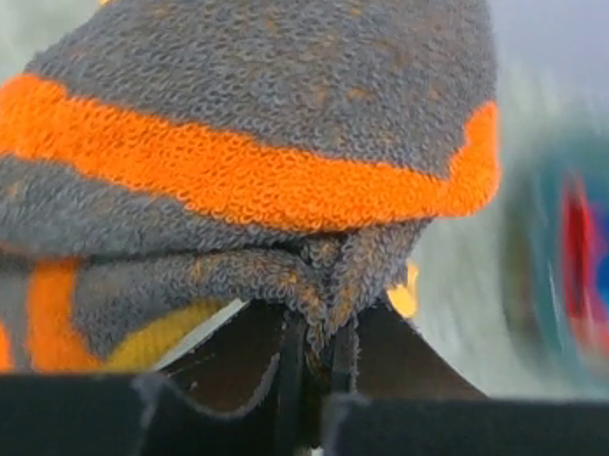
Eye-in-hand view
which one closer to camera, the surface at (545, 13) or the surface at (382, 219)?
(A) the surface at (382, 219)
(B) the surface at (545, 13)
A
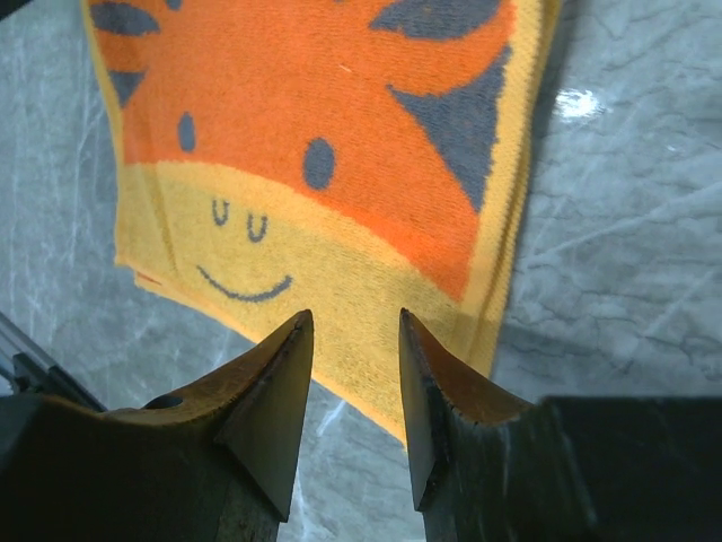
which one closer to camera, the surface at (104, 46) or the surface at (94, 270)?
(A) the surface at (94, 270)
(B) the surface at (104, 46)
B
